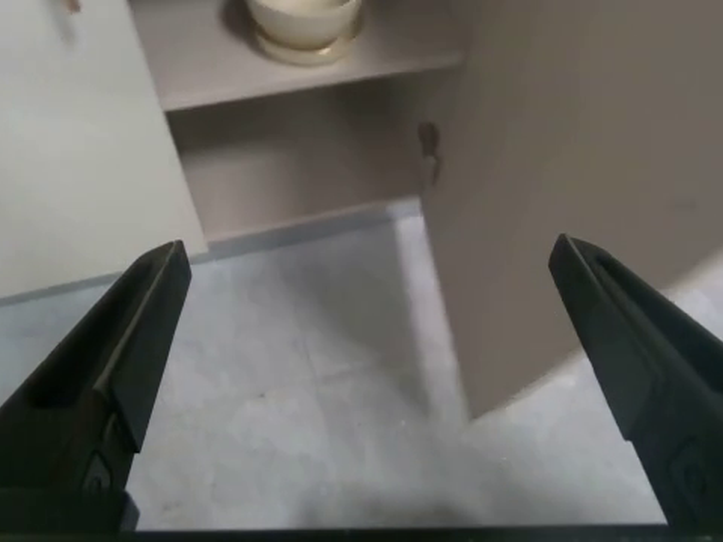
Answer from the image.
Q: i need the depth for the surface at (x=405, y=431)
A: 810 mm
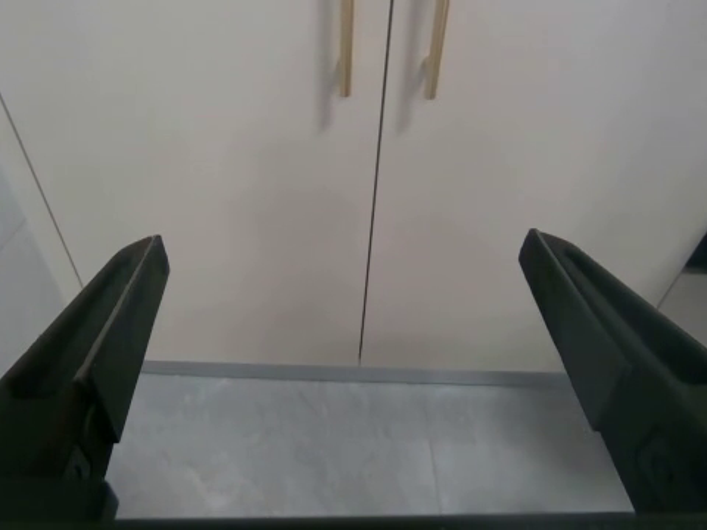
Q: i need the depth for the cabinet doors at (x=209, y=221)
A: 582 mm
